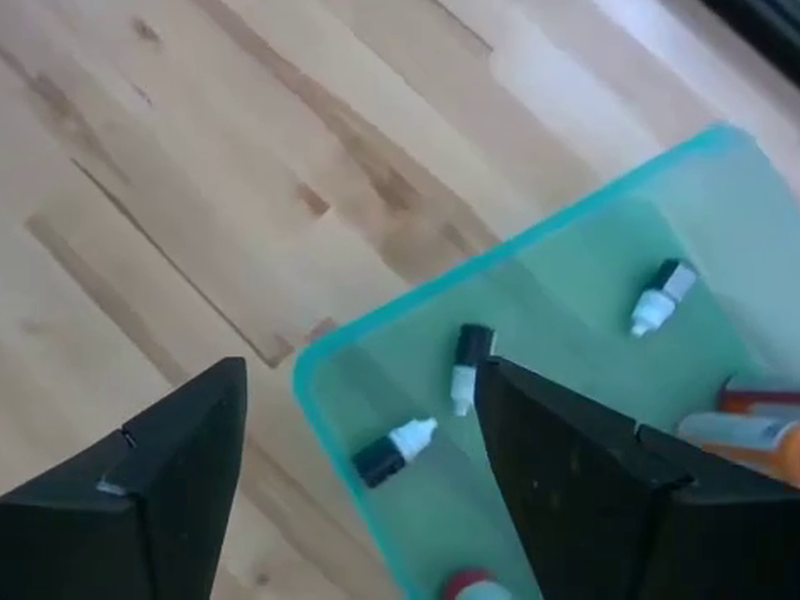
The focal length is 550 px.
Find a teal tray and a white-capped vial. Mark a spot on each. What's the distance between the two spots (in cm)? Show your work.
Teal tray: at (701, 208), depth: about 33.1 cm
White-capped vial: at (667, 289), depth: about 30.3 cm
Difference across the image: about 6.3 cm
Depth difference = 33.1 - 30.3 = 2.8 cm
Straight-line distance = sqrt(difference across the image^2 + depth difference^2) = sqrt(6.3^2 + 2.8^2) = 6.9 cm
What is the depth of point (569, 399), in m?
0.087
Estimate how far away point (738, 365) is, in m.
0.316
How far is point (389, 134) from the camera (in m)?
0.328
